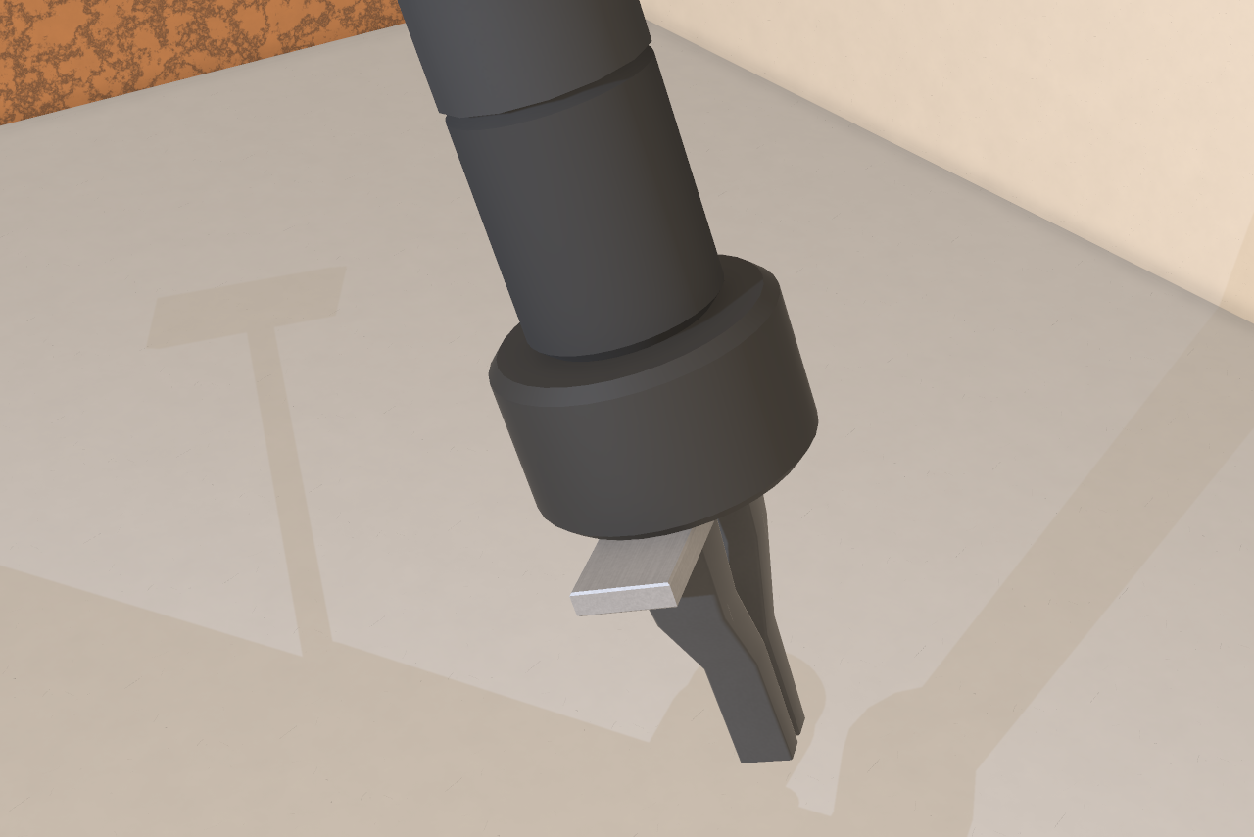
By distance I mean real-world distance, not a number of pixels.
### For the log: distance between the point at (x=337, y=225) and the point at (x=1195, y=77)?
~158 cm.

### For the log: distance between the point at (x=799, y=398) and the point at (x=963, y=36)?
~326 cm.

### For the log: distance between the point at (x=714, y=223) and the point at (x=493, y=279)?
~47 cm.

### Quick one: the point at (x=702, y=561) nearer the lens than the point at (x=1195, y=77)?
Yes.

### From the camera, how far is the point at (x=963, y=36)?
~349 cm.

